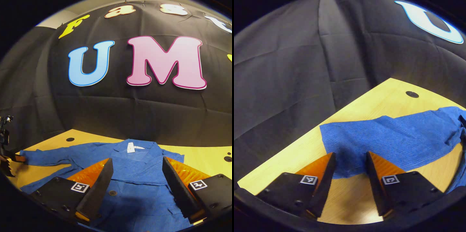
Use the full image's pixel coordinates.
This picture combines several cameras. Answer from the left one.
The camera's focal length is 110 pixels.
For my depth test, please say which of the point at (112, 96) and the yellow table @ (206, 158) is the farther object.

Out of the point at (112, 96) and the yellow table @ (206, 158), the one further from the camera is the point at (112, 96).

Is the blue jacket @ (138, 175) or the point at (154, 101) the nearer one?

Looking at the blue jacket @ (138, 175) and the point at (154, 101), the camera sits closer to the blue jacket @ (138, 175).

Check whether the point at (105, 130) lies at a greater depth than the point at (220, 112). Yes or no?

Yes

